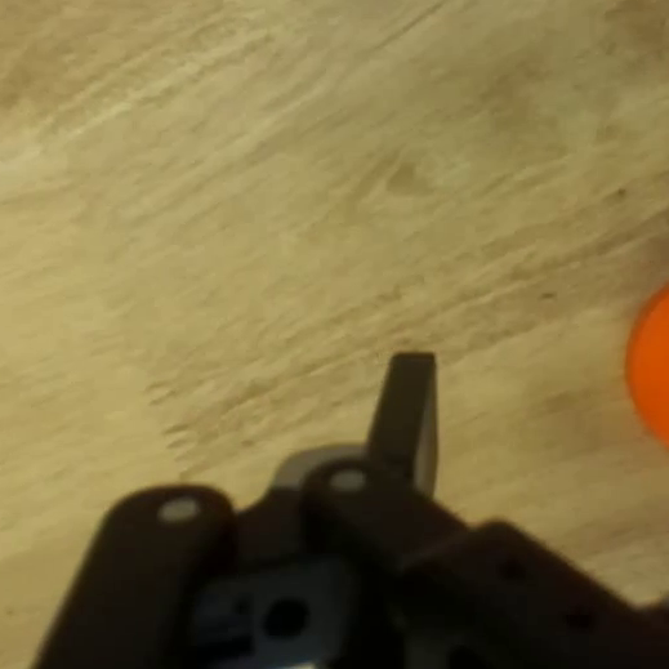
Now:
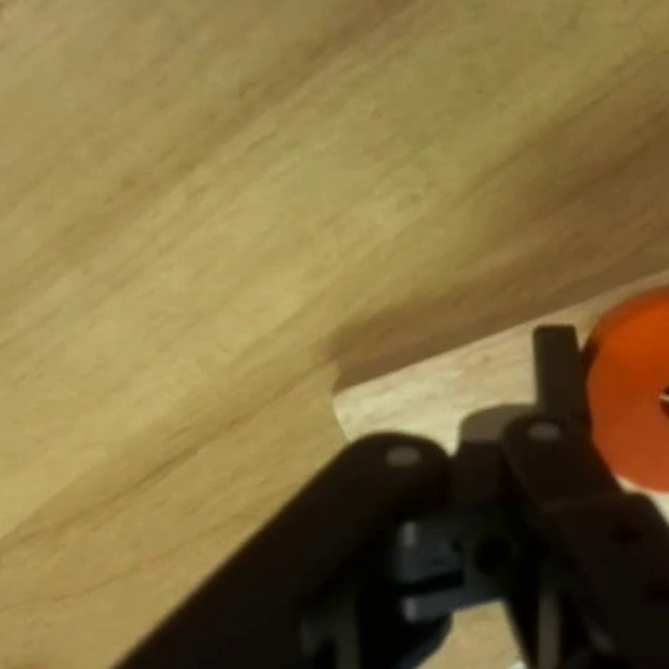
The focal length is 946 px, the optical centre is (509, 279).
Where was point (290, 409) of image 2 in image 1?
out of view
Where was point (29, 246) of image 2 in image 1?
hidden
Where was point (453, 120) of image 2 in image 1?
out of view
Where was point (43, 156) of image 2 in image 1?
hidden
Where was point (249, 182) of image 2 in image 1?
hidden
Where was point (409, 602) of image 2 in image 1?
on the gripper
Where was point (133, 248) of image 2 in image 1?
hidden
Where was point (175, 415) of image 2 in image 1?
out of view
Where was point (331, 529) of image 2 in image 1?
on the gripper
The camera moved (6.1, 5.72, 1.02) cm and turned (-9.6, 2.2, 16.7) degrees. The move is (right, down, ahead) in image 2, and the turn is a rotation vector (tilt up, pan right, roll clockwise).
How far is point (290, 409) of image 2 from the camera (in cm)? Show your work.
In image 1: out of view, so can't triangulate
Depth ≈ 21.0 cm
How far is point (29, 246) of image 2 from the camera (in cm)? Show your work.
In image 1: hidden, so can't triangulate
Depth ≈ 20.1 cm
